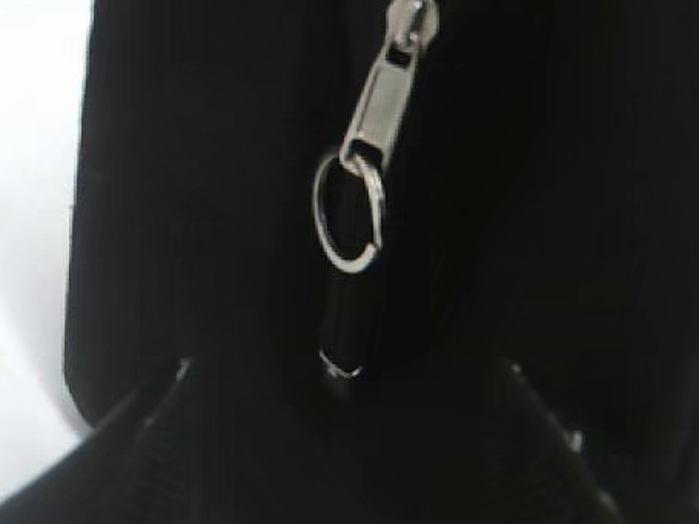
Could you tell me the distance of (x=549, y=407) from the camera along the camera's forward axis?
3.96 inches

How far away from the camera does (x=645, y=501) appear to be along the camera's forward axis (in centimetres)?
8.1

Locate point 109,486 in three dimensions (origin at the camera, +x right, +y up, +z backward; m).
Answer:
(-0.025, -0.023, -0.081)

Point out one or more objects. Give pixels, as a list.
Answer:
- small ring (349, 209)
- zipper (380, 96)

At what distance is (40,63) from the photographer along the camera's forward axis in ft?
1.083

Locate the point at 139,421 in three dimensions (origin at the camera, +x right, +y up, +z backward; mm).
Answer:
(-26, -20, -95)

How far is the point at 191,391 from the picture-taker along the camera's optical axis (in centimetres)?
10.6

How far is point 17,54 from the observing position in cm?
33.1

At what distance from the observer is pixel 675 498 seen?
83mm

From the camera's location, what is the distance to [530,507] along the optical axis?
9.9 centimetres

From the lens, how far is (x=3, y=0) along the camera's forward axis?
1.192ft
